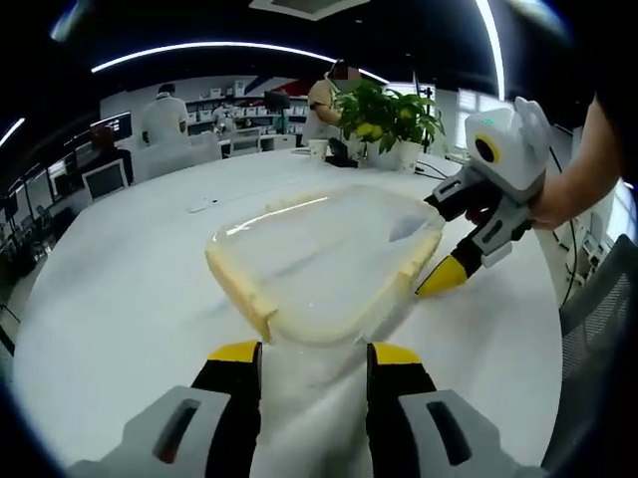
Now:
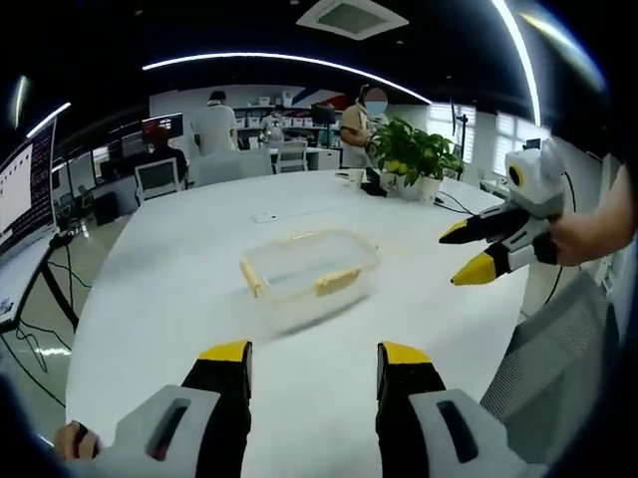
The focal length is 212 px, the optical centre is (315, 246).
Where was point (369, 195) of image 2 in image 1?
[337, 167]
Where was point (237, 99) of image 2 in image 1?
[188, 93]
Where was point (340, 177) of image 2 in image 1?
[299, 154]
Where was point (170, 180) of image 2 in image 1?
[119, 184]
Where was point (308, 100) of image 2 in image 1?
[261, 88]
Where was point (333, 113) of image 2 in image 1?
[287, 98]
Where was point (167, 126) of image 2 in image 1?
[115, 128]
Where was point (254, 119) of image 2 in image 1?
[206, 112]
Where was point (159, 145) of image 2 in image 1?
[105, 148]
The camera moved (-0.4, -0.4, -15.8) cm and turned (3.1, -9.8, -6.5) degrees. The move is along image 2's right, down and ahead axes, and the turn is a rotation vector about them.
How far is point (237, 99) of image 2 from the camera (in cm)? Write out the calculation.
Same point in image 1: (188, 93)
Lens distortion: too large to triangulate
Estimated depth ≈ 413.8 cm
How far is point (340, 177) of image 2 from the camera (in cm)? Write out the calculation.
Same point in image 1: (299, 154)
Lens distortion: too large to triangulate
Estimated depth ≈ 107.5 cm
